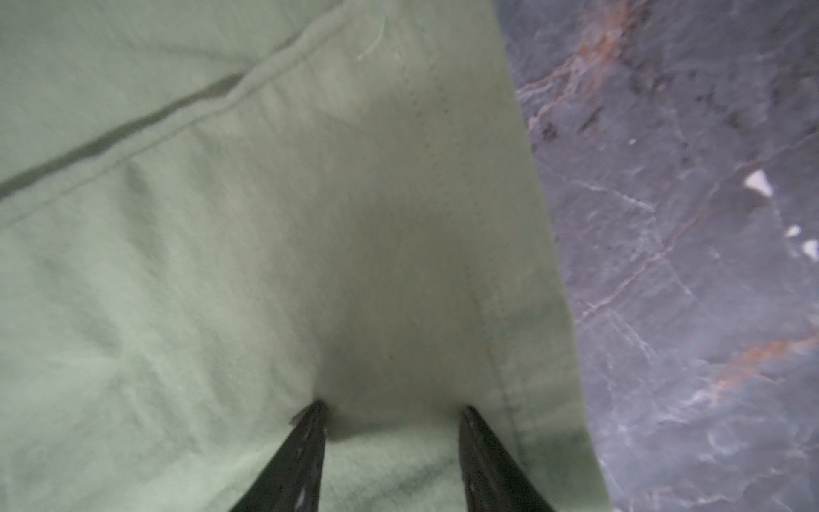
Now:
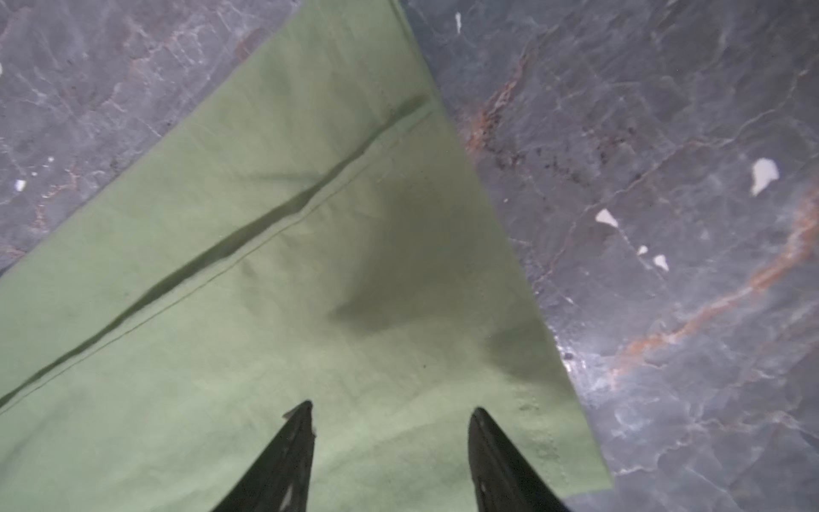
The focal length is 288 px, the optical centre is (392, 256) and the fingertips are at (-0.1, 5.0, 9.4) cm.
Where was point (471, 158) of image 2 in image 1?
[596, 70]
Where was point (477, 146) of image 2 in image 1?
[608, 53]
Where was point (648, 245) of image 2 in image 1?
[802, 226]
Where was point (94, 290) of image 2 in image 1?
out of view
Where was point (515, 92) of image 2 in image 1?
out of view
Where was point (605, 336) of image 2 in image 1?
[720, 339]
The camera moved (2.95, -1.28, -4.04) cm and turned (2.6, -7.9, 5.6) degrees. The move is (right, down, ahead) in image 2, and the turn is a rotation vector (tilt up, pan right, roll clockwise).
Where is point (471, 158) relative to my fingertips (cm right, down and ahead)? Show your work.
In image 1: (596, 70)
Lens distortion: small
Without the rotation = (596, 70) rotated by (-2.6, 7.9, -5.6) degrees = (633, 46)
Shift in x = 633 - 471 = 162 px
Pixels from centre = 633 - 392 = 241 px
Depth = (focal length * move right - pixels from centre * move ahead) / shift = (288 * 2.95 - 241 * (-4.04)) / 162 = (849.6 - (-973.64)) / 162 = 1823.24 / 162 = 11.3 cm
Right of the camera ~ 3.1 cm
Down from the camera ~ -3.6 cm
Offset = (right, down, depth) - fingertips = (3.1, -3.6, 11.3) - (-0.1, 5.0, 9.4) = (3.2, -8.6, 1.9) cm
Between the fingers? no
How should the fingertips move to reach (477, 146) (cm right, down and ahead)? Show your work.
In image 1: (608, 53)
Lens distortion: small
Without the rotation = (608, 53) rotated by (-2.6, 7.9, -5.6) degrees = (645, 26)
Shift in x = 645 - 477 = 168 px
Pixels from centre = 645 - 392 = 253 px
Depth = (focal length * move right - pixels from centre * move ahead) / shift = (288 * 2.95 - 253 * (-4.04)) / 168 = (849.6 - (-1022.12)) / 168 = 1871.72 / 168 = 11.1 cm
Right of the camera ~ 3.3 cm
Down from the camera ~ -4.0 cm
Offset = (right, down, depth) - fingertips = (3.3, -4.0, 11.1) - (-0.1, 5.0, 9.4) = (3.4, -9.0, 1.7) cm
Between the fingers? no
